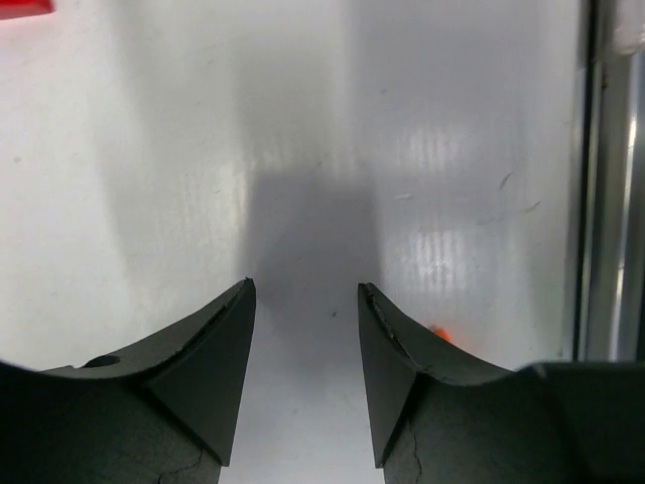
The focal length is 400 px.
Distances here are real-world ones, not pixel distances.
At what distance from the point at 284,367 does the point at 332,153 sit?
8.8cm

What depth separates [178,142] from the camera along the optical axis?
141 mm

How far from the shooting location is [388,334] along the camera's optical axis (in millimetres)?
95

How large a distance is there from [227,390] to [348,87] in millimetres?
104

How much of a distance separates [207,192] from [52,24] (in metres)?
0.075

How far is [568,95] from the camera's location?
13.4cm

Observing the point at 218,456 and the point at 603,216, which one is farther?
the point at 603,216

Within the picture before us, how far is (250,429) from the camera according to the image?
17.1 centimetres

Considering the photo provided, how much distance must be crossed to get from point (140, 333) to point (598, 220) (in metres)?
0.182

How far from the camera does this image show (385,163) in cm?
14.1

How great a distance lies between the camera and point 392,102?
13.6 centimetres

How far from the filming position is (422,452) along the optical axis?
6.4 cm

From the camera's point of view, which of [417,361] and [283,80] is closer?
[417,361]

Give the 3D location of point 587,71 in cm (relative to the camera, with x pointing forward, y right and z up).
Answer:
(13.2, 9.0, 5.8)

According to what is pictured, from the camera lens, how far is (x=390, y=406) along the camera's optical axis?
0.278 ft

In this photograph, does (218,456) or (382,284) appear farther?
(382,284)

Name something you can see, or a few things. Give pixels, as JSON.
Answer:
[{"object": "red brick", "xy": [20, 5]}]

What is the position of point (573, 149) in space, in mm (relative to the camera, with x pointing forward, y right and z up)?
(138, 89, 33)
